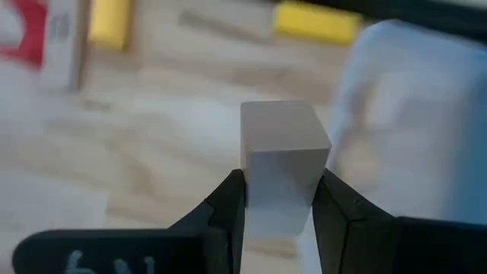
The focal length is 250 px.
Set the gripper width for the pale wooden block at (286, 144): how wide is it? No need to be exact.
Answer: 3 cm
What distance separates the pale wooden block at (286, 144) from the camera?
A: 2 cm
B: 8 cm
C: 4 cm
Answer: B: 8 cm
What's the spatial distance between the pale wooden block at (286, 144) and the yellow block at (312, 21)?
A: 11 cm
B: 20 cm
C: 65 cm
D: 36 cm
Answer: B: 20 cm
